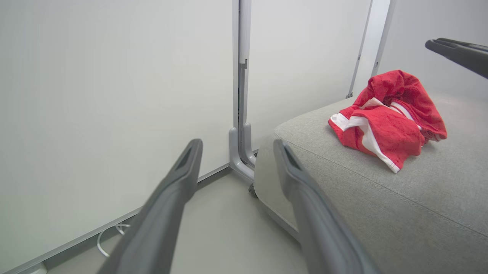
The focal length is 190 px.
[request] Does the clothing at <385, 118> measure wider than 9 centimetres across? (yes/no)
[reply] yes
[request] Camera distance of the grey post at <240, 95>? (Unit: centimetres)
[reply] 74.9
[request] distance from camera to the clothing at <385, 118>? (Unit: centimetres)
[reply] 35.0
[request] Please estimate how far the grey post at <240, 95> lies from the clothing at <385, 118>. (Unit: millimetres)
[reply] 504
